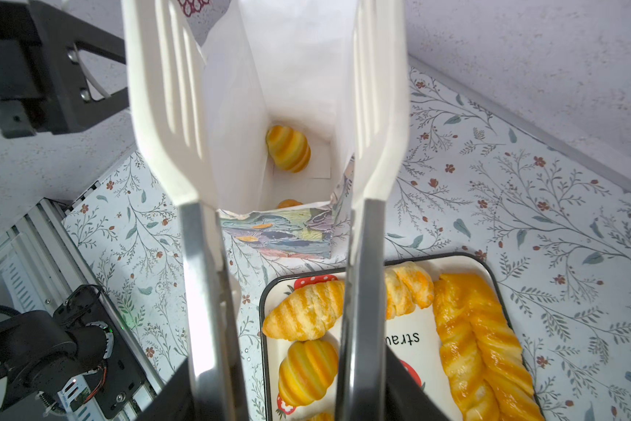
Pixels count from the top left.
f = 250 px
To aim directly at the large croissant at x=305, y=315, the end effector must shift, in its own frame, down.
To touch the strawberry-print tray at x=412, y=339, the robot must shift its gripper 17.9 centimeters to the right, 25.0 centimeters down and 16.8 centimeters forward.
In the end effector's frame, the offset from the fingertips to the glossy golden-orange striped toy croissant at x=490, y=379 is 25.6 centimeters to the right, 24.9 centimeters down and 11.6 centimeters forward.
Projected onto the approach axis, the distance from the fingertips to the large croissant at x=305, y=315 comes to 17.3 centimeters.
